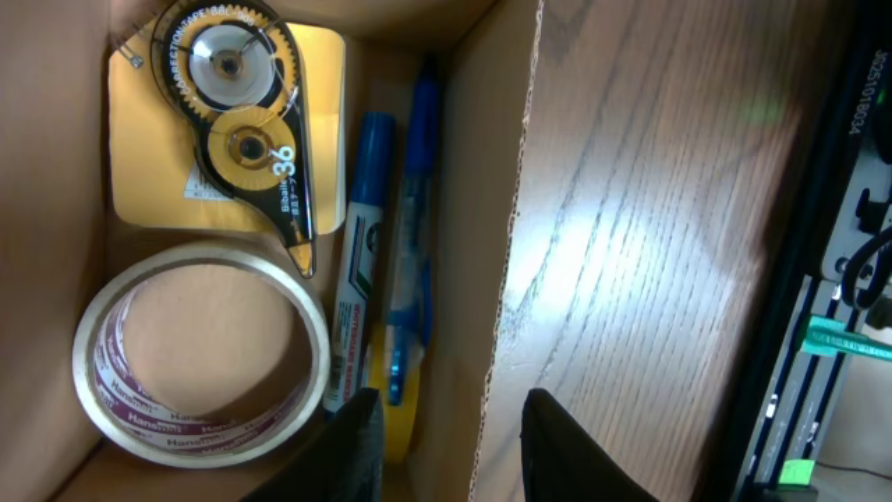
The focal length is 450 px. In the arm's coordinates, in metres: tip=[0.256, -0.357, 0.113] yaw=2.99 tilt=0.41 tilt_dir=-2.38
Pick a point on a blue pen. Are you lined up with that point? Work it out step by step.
Blue pen: at (410, 315)
Spot straight below the gripper: (384, 297)
Gap right in the image ≈ 0.009 m
Gap up in the image ≈ -0.007 m
Image right, in the arm's axes = (cos(yaw), sin(yaw)) = (cos(2.99), sin(2.99)) = (-0.989, 0.151)
Image up, in the arm's axes = (-sin(yaw), cos(yaw)) = (-0.151, -0.989)
Move = gap right × image right + gap up × image up = 0.009 × (-0.989, 0.151) + (-0.007) × (-0.151, -0.989) = (-0.008, 0.008) m
New position = tip + move = (0.256, -0.357) + (-0.008, 0.008) = (0.248, -0.349) m
Length of the move = √((-0.008)² + 0.008²) = 0.011 m
Lined up (within 0.02 m)? 0.011 < 0.02, so yes
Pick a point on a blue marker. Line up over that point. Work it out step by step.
Blue marker: at (377, 144)
Spot straight below the gripper: (384, 297)
Gap right in the image ≈ -0.003 m
Gap up in the image ≈ 0.064 m
Image right, in the arm's axes = (cos(yaw), sin(yaw)) = (cos(2.99), sin(2.99)) = (-0.989, 0.151)
Image up, in the arm's axes = (-sin(yaw), cos(yaw)) = (-0.151, -0.989)
Move = gap right × image right + gap up × image up = -0.003 × (-0.989, 0.151) + 0.064 × (-0.151, -0.989) = (-0.007, -0.064) m
New position = tip + move = (0.256, -0.357) + (-0.007, -0.064) = (0.249, -0.421) m
Length of the move = √((-0.007)² + (-0.064)²) = 0.064 m
Already lined up (within 0.02 m)? 0.064 ≥ 0.02, so no
